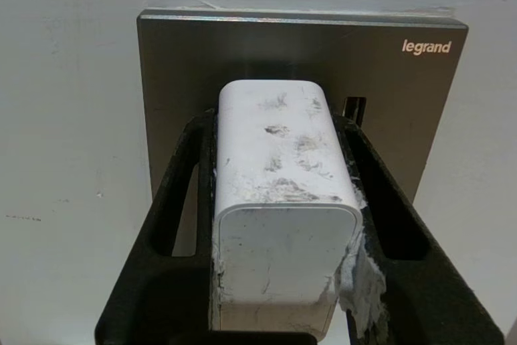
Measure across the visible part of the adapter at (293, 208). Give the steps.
Physical size: about 2.8 cm
Edge pixels: (215, 205), (360, 212)
Size in the image = sqrt((360 - 215)^2 + (212 - 205)^2) = 145 px
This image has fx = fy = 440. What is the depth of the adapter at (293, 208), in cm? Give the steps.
Depth = focal length * physical size / size in the image = 440 * 2.8 / 145 = 8.5 cm
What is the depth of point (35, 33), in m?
0.125
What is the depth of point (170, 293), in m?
0.072
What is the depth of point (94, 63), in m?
0.129
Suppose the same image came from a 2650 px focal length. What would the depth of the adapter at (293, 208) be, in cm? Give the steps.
Depth = focal length * physical size / size in the image = 2650 * 2.8 / 145 = 51.2 cm
